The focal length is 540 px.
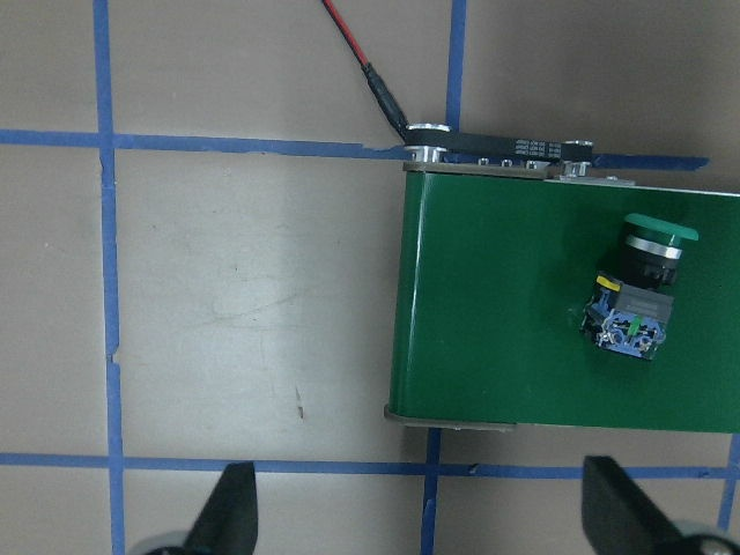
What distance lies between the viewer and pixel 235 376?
0.398 meters

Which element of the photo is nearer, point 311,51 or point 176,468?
point 311,51

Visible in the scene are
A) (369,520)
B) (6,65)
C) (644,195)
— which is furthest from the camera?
(369,520)

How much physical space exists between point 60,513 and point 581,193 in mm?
440

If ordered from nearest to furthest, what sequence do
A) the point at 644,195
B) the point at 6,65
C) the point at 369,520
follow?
the point at 644,195
the point at 6,65
the point at 369,520

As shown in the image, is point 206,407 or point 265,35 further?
point 206,407

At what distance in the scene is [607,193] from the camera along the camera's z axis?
1.030 feet

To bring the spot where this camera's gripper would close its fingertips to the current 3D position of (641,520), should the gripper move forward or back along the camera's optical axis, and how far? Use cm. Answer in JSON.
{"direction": "back", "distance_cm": 4.8}

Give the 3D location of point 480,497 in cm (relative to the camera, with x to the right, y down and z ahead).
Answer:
(8.4, 17.1, 42.0)

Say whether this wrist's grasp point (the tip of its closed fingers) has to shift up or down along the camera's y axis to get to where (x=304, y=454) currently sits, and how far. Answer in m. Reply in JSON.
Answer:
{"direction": "down", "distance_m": 0.077}

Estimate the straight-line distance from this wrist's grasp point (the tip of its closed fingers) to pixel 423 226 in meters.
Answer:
0.178

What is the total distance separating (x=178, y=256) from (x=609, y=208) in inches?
11.32

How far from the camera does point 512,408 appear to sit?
329 mm

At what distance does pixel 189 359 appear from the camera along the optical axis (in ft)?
1.296

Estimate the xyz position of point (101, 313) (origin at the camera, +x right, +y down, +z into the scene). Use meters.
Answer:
(-0.197, 0.025, 0.388)

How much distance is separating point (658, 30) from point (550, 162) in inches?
5.36

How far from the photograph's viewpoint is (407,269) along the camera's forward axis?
32.0 centimetres

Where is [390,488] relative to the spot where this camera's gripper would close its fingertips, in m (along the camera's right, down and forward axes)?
(0.001, 0.105, 0.256)

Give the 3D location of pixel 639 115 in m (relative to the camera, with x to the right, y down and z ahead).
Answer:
(0.189, -0.117, 0.379)

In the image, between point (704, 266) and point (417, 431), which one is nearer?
point (704, 266)

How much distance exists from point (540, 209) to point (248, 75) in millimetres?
214

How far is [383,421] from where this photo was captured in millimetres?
407

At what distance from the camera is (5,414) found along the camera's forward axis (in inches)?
15.62

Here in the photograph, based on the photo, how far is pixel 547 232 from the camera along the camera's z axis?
0.317 meters

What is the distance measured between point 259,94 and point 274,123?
0.022 m

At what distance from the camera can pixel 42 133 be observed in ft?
1.205

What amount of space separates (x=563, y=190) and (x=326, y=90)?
0.172 metres
